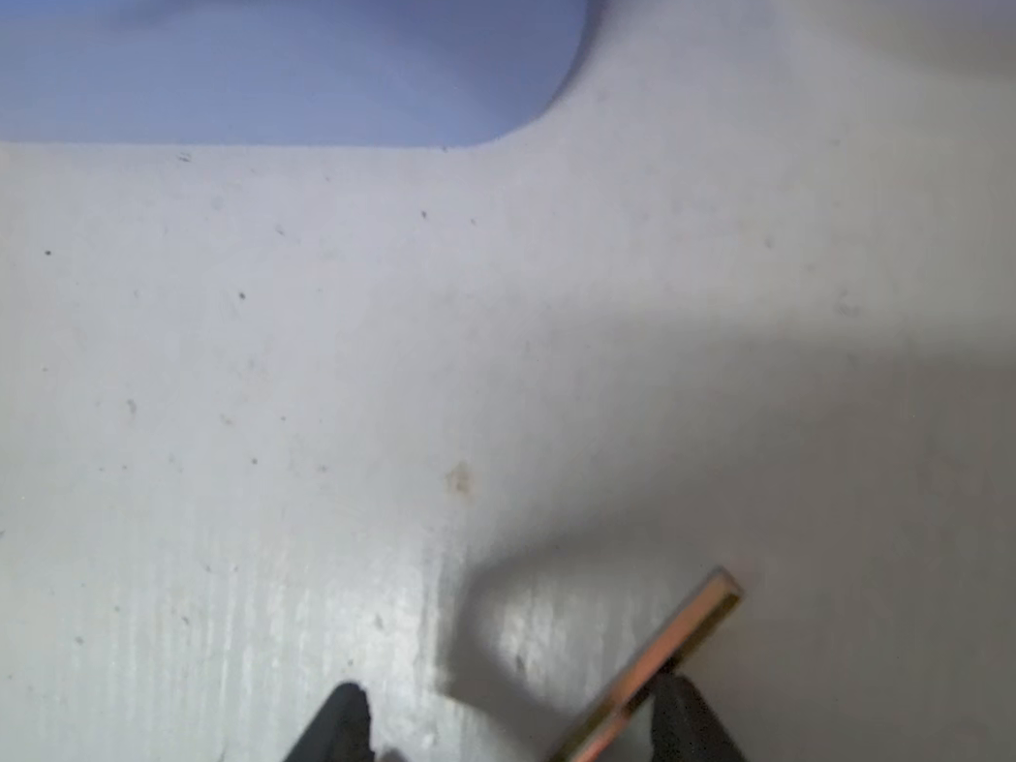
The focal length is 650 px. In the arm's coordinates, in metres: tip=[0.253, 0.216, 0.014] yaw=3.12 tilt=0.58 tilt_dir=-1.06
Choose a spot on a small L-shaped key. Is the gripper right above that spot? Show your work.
Small L-shaped key: pixel (596, 727)
Where the gripper would land: (525, 683)
Offset right in the picture ≈ 0.011 m
Offset up in the picture ≈ -0.004 m
Picture right, in the arm's axes = (cos(yaw), sin(yaw)) = (cos(3.12), sin(3.12)) = (-1.000, 0.022)
Picture up, in the arm's axes = (-sin(yaw), cos(yaw)) = (-0.022, -1.000)
Move = offset right · picture right + offset up · picture up = 0.011 · (-1.000, 0.022) + (-0.004) · (-0.022, -1.000) = (-0.011, 0.004) m
New position = tip + move = (0.253, 0.216) + (-0.011, 0.004) = (0.242, 0.220) m
Length of the move = √((-0.011)² + 0.004²) = 0.012 m
Lined up (within 0.02 m)? 0.012 < 0.02, so yes
